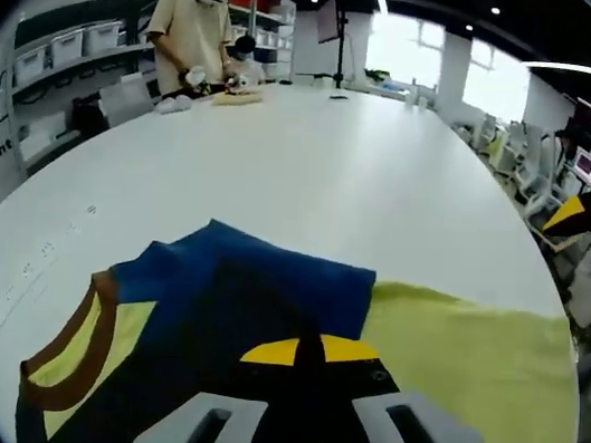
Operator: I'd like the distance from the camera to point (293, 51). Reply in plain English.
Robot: The camera is 3.919m from point (293, 51).
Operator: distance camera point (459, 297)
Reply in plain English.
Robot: I'd estimate 0.152m.
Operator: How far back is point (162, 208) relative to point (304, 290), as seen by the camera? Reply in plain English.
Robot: Depth difference is 0.084m.
